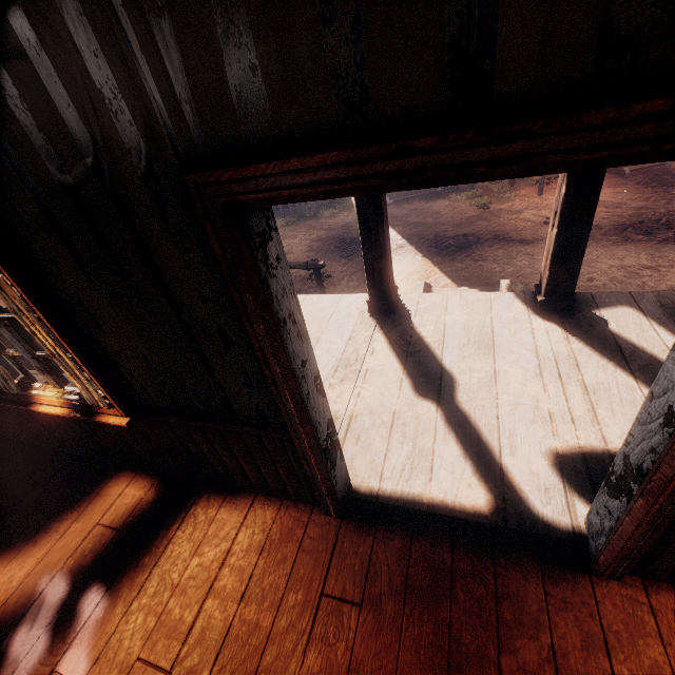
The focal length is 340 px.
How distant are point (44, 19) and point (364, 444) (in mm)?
2871

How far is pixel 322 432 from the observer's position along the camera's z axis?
206 cm

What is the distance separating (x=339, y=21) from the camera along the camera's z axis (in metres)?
0.84

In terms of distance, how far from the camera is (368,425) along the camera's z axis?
119 inches

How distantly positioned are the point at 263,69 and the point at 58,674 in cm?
329

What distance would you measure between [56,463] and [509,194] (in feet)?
38.3

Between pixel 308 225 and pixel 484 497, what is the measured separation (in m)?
10.4

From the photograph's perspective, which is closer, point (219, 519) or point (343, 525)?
point (343, 525)

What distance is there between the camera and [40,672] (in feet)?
6.65

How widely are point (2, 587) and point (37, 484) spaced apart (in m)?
0.93

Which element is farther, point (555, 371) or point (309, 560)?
point (555, 371)

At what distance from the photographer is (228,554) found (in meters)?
2.38

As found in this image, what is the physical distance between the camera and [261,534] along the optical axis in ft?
8.02

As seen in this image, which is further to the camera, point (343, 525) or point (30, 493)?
point (30, 493)

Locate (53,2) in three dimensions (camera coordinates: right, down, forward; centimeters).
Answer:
(-84, -99, 100)

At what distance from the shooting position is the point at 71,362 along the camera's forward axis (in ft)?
7.34

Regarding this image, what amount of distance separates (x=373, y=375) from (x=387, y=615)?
199 centimetres

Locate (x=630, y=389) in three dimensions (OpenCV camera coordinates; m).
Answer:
(2.46, 0.44, 2.84)

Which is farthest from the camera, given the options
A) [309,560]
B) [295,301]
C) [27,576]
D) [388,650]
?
[27,576]

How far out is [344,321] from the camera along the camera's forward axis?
4453 mm

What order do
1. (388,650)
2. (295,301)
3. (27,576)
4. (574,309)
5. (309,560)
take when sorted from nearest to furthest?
1. (295,301)
2. (388,650)
3. (309,560)
4. (27,576)
5. (574,309)

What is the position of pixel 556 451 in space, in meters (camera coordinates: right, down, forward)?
(1.63, 0.85, 2.51)

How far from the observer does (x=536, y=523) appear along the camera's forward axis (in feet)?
7.07
